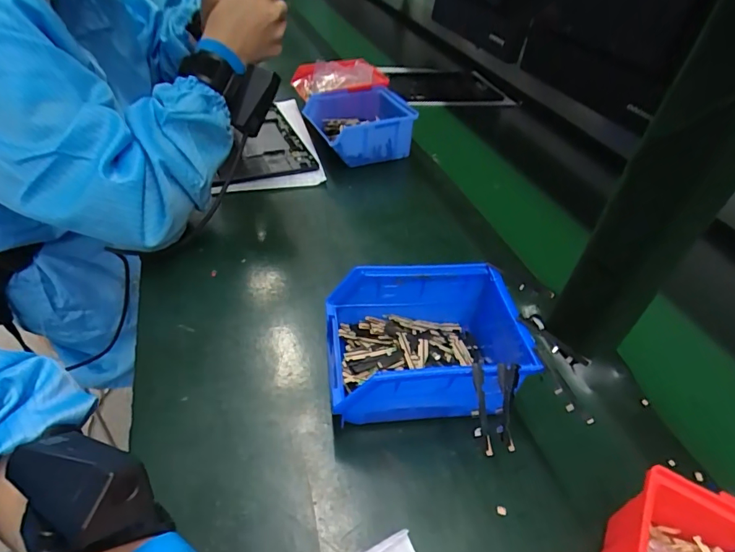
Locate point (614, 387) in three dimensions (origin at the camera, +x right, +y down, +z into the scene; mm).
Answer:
(201, 90, 357)

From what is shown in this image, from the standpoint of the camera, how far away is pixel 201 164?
1.399 ft

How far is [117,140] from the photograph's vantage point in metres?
0.403

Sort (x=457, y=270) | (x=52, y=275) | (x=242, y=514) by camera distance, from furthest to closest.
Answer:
(x=52, y=275), (x=457, y=270), (x=242, y=514)

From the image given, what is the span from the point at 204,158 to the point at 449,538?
384 millimetres

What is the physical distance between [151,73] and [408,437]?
2.146 feet

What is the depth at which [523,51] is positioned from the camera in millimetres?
879

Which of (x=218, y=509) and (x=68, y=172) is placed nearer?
(x=218, y=509)

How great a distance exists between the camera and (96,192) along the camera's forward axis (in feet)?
1.239

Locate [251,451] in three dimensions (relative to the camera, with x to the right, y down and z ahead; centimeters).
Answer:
(-8.0, 12.2, 30.4)

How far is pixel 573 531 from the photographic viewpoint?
0.284m

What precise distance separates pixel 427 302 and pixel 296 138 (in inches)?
15.14

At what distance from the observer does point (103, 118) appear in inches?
15.41

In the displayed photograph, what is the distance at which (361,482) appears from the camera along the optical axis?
29.5 centimetres

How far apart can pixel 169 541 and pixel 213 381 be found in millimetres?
135

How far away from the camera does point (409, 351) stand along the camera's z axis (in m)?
0.350

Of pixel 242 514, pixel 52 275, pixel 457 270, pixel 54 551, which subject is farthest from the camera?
pixel 52 275

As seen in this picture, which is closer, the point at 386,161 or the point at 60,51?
the point at 60,51

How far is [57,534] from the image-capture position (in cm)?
18.5

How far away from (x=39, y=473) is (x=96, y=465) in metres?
0.035

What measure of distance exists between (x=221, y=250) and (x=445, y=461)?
0.321 meters

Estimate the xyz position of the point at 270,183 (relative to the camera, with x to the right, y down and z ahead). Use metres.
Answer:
(-0.123, -0.118, 0.557)

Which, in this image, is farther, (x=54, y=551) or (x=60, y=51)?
(x=60, y=51)
